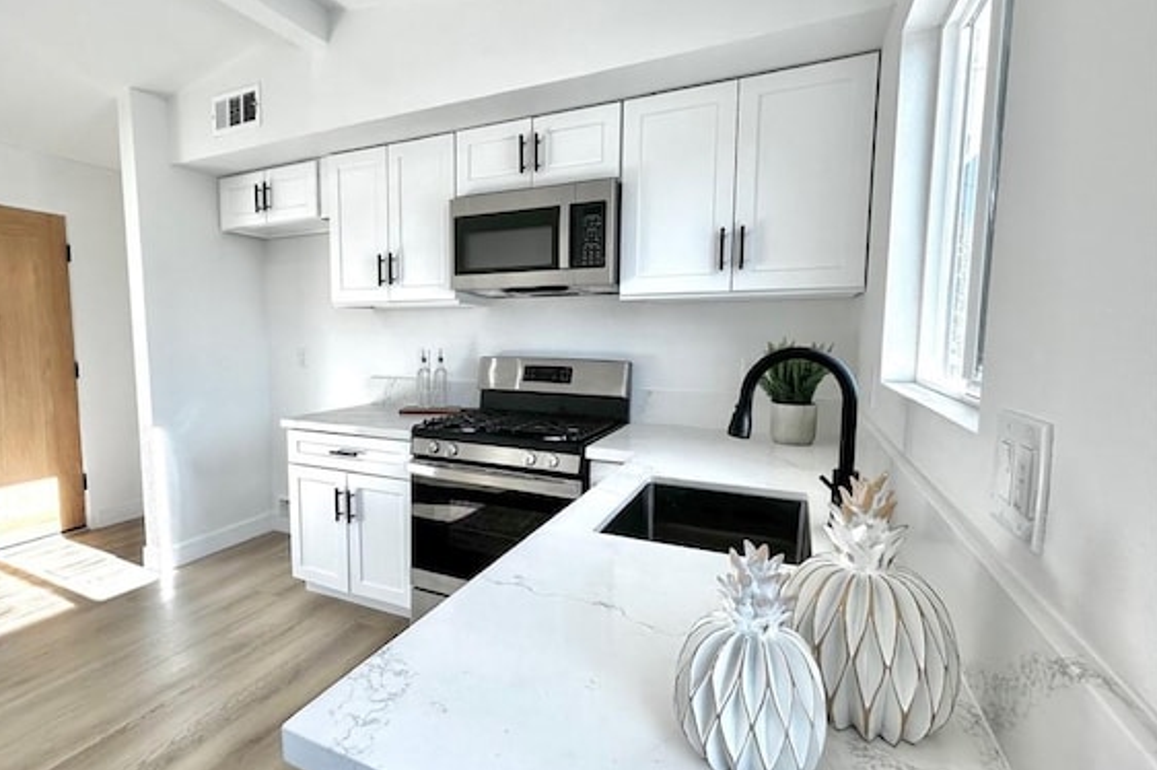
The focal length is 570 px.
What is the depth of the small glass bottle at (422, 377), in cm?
304.9
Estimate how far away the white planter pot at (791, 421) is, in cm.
209.2
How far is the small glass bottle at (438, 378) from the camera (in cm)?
303.3
